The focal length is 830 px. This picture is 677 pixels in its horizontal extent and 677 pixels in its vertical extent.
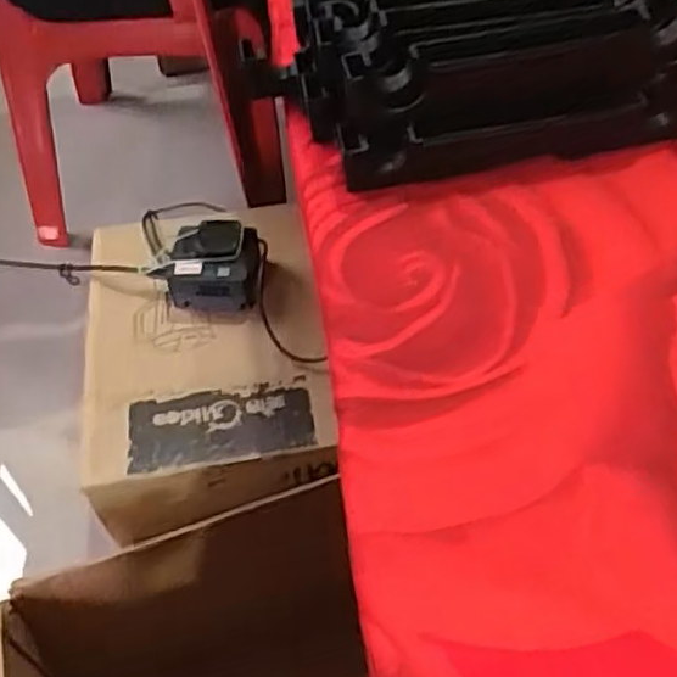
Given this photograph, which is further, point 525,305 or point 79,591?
point 79,591

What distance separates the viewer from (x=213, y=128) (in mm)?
1424

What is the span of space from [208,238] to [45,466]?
39.60 inches

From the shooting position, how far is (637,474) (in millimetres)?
329

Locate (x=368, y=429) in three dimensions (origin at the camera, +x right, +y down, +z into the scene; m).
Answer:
(0.013, 0.039, 0.356)

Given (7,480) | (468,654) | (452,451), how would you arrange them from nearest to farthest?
(468,654)
(452,451)
(7,480)

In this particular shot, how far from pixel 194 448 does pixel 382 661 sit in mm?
451

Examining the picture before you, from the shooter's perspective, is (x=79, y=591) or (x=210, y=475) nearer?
(x=79, y=591)

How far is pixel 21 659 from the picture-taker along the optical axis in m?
0.62

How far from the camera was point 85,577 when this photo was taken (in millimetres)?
641

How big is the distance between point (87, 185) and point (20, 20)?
0.53 m

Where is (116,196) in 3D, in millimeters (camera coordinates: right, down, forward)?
(-396, -254, 1490)

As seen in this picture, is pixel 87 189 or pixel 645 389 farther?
pixel 87 189

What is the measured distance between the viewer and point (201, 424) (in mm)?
748

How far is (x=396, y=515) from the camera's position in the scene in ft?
1.08

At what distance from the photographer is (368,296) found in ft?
1.32

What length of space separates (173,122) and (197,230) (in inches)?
27.12

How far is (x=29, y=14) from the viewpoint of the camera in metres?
0.97

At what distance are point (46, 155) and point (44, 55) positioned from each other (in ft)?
0.57

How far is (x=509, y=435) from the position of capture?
1.133 ft

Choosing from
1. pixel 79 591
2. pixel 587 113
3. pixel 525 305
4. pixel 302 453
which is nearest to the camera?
pixel 525 305

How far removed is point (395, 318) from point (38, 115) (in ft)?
2.90

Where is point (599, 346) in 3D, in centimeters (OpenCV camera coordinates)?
(11.7, 0.4, 36.8)
